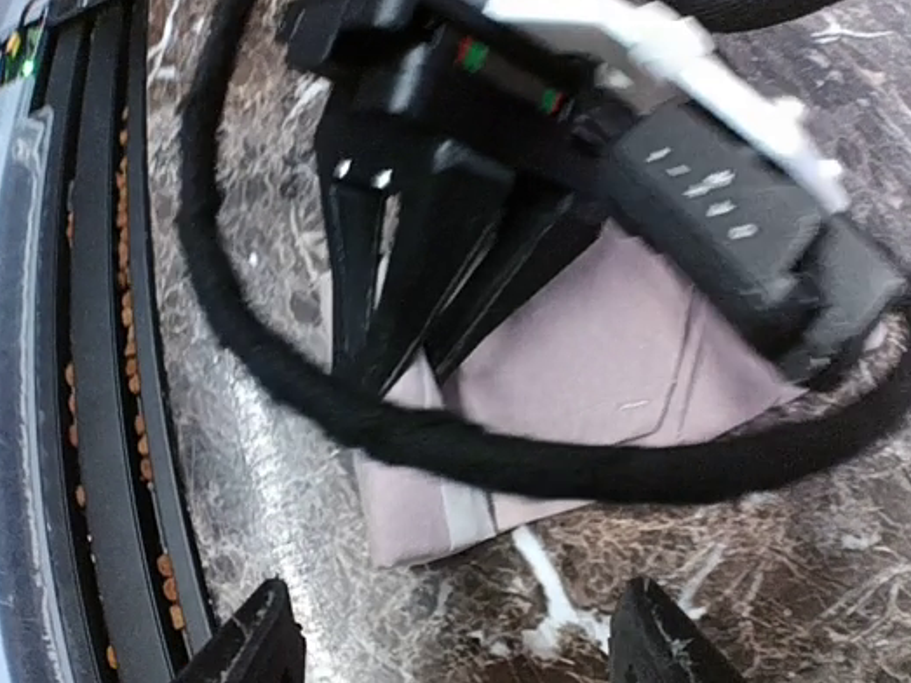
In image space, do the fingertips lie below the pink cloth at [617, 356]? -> yes
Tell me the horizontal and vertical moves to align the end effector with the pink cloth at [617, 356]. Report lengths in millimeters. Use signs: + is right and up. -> 52, 1
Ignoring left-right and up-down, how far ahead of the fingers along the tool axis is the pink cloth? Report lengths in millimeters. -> 103
